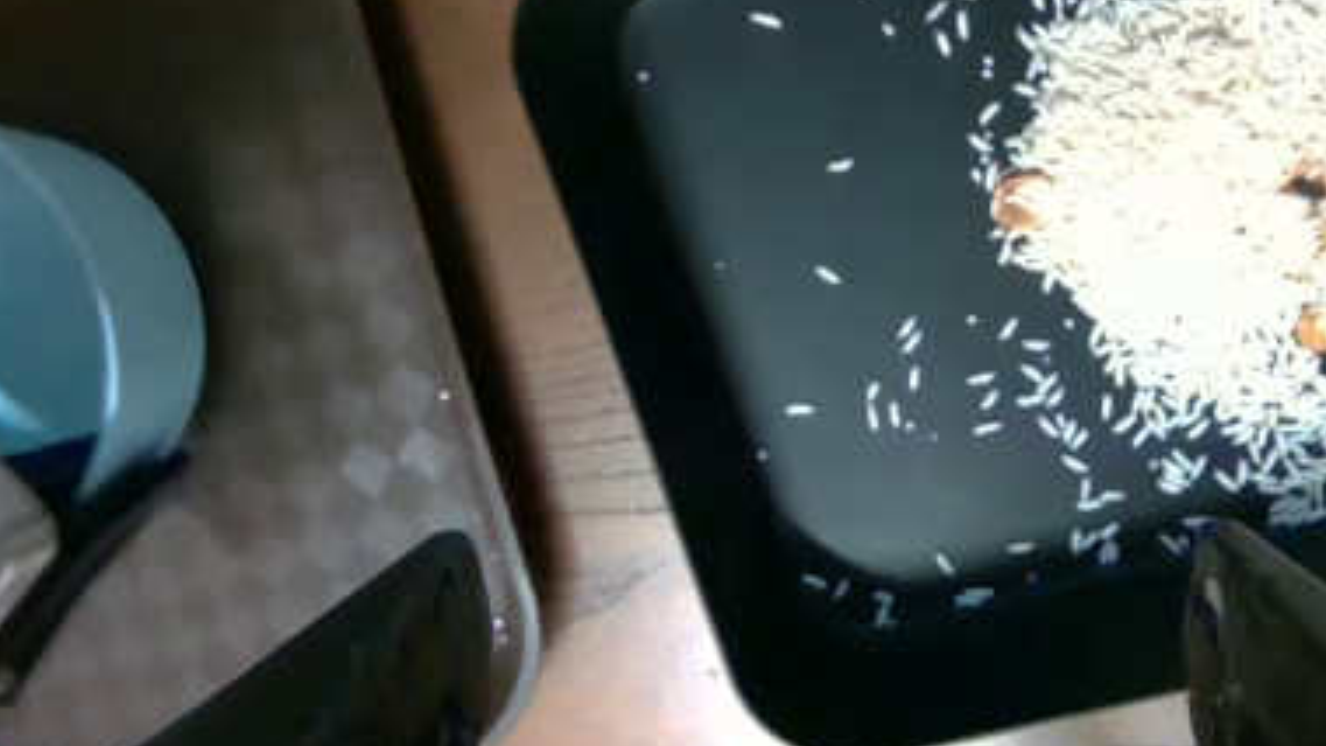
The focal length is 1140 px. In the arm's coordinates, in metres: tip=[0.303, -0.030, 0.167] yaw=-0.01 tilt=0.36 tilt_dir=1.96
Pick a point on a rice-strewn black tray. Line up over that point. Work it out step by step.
Rice-strewn black tray: pixel (697, 106)
Spot straight below the gripper: (927, 289)
Offset right in the picture ≈ -0.055 m
Offset up in the picture ≈ 0.042 m
Picture right, in the arm's axes = (cos(yaw), sin(yaw)) = (cos(-0.01), sin(-0.01)) = (1.000, -0.010)
Picture up, in the arm's axes = (-sin(yaw), cos(yaw)) = (0.010, 1.000)
Move = offset right × picture right + offset up × picture up = -0.055 × (1.000, -0.010) + 0.042 × (0.010, 1.000) = (-0.055, 0.043) m
Target = tip + move = (0.303, -0.030) + (-0.055, 0.043) = (0.248, 0.013) m
Distance to move = √((-0.055)² + 0.043²) = 0.070 m
Lined up to begin with (within 0.02 m)? 0.070 ≥ 0.02, so no
